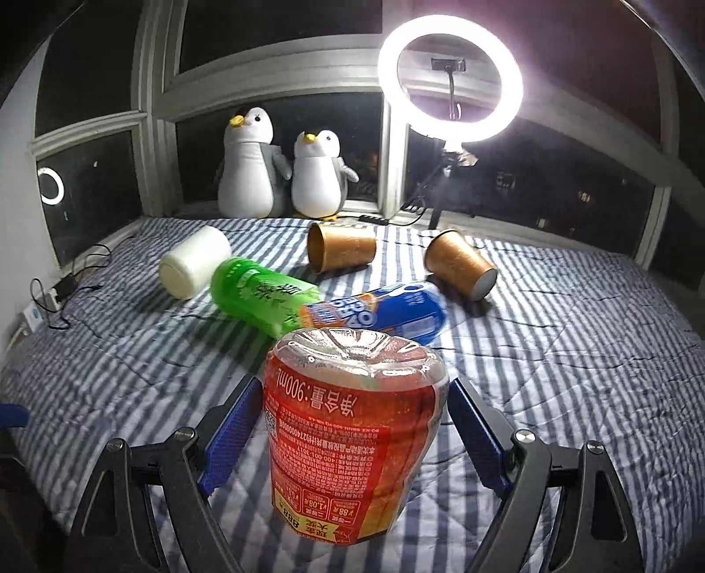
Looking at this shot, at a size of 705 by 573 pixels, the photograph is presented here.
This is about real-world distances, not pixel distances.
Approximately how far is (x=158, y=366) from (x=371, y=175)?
2.012 ft

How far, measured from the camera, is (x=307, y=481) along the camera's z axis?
8.7 cm

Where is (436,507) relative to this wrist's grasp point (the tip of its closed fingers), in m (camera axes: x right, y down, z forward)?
(0.055, 0.102, 0.013)

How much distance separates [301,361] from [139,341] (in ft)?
0.951

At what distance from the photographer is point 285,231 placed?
0.510 meters

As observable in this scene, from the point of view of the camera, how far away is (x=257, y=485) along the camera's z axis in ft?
0.499

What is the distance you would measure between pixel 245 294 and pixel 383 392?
0.691 ft

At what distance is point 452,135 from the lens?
42.5 cm

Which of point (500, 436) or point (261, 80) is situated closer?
point (500, 436)

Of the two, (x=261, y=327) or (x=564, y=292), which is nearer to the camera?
(x=261, y=327)

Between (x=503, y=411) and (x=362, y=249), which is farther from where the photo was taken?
(x=362, y=249)

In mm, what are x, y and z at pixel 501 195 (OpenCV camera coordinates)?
(384, -285, 591)

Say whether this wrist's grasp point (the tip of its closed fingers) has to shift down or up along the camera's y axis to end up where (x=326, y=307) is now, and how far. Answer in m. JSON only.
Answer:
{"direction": "up", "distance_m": 0.035}

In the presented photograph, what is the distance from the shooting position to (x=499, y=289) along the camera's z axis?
36.3 centimetres

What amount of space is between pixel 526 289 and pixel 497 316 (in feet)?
0.369

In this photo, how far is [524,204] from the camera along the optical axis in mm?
587

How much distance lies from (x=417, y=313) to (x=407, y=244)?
278mm

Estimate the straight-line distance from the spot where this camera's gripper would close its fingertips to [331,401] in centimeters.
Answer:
4.6

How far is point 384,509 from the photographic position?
9.0 centimetres

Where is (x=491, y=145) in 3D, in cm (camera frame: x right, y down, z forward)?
(33.7, -39.2, 51.9)

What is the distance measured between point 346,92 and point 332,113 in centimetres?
6.7

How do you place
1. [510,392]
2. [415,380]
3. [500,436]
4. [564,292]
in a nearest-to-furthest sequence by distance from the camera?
[500,436]
[415,380]
[510,392]
[564,292]

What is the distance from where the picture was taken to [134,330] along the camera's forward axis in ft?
0.882

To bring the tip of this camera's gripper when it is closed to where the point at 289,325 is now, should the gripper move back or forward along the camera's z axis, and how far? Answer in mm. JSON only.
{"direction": "forward", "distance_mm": 102}

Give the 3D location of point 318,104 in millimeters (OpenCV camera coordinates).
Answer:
(-86, -493, 531)

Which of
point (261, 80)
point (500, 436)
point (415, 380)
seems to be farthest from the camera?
point (261, 80)

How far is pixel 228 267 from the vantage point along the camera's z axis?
0.888ft
